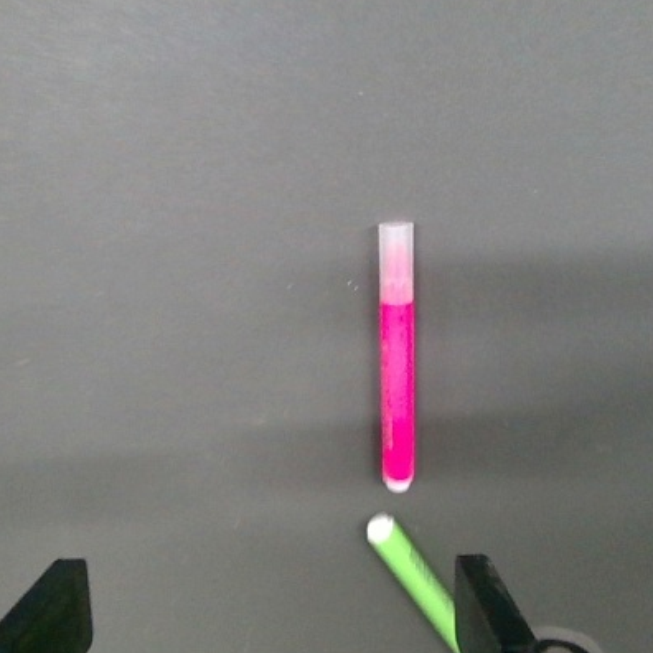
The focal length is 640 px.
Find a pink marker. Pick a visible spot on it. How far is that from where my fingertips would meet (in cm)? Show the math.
Where the fingertips would meet: at (275, 600), depth ≈ 16.4 cm
Pink marker: at (396, 234), depth ≈ 29.1 cm
Forward = object depth − fingertip depth = 29.1 − 16.4 = 12.7 cm
Right of the fingertips ≈ 4.7 cm
Down from the fingertips ≈ -11.8 cm
Total distance = √(forward² + right² + down²) = √(12.7² + 4.7² + (-11.8)²) = 18.0 cm
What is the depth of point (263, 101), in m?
0.277
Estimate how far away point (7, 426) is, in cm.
32.5
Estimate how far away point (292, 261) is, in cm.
30.0
